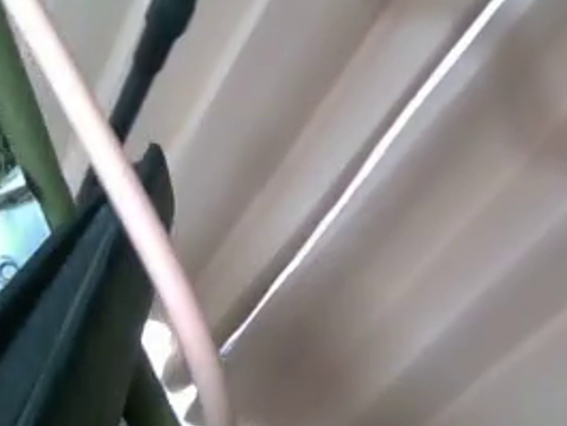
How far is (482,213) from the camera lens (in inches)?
28.14

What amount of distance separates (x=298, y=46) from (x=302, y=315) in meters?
0.389

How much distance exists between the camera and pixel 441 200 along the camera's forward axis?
0.741 meters

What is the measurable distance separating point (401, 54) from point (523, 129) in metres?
0.150

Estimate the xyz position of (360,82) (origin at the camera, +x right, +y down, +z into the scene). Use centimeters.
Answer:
(8.6, -14.2, 75.1)

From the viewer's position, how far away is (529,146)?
0.652 metres

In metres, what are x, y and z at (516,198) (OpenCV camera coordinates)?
(0.238, -0.015, 0.682)

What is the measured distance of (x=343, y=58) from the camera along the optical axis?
74.0 centimetres

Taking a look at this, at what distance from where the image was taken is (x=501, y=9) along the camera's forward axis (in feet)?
2.017

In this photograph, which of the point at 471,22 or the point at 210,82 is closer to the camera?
the point at 471,22

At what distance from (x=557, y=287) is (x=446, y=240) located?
13.1 cm

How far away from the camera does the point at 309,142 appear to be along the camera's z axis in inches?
32.78

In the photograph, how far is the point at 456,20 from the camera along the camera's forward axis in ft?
2.154

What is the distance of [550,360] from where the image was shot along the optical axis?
29.06 inches

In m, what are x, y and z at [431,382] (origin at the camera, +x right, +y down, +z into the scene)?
(0.189, 0.215, 0.868)

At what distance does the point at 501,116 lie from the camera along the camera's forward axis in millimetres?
658

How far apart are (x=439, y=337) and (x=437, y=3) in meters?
0.392

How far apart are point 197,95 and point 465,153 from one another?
383 millimetres

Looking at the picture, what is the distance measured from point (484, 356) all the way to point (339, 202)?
25.2cm
